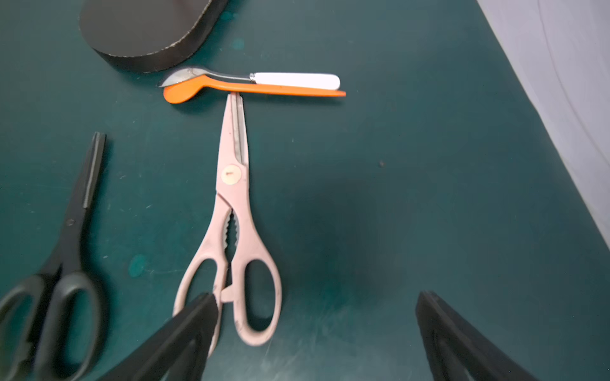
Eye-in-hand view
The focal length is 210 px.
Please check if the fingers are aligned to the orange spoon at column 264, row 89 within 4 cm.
no
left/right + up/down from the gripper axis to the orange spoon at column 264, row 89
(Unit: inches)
1.7 in left, 3.0 in up
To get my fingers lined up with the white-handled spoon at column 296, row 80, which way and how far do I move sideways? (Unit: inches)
0.4 in left
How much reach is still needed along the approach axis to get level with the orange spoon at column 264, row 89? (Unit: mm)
about 171 mm
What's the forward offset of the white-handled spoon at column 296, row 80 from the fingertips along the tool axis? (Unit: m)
about 0.182 m
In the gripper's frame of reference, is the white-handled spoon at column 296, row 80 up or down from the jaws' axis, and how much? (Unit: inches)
3.2 in up
